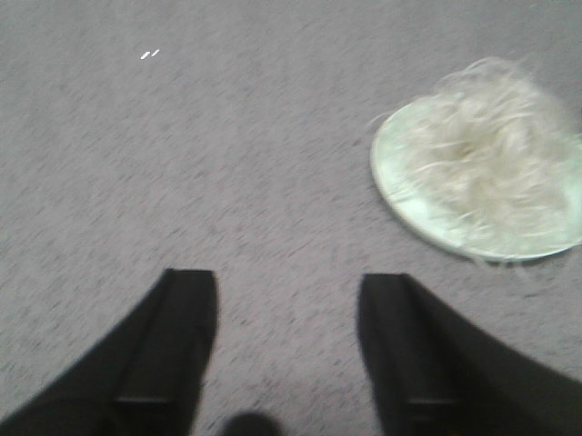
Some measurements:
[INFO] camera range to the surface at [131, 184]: 388mm
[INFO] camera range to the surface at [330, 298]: 316mm
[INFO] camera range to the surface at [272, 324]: 304mm
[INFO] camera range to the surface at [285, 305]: 313mm
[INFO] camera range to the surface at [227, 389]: 277mm
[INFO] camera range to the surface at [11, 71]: 499mm
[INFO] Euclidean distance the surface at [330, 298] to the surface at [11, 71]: 440mm
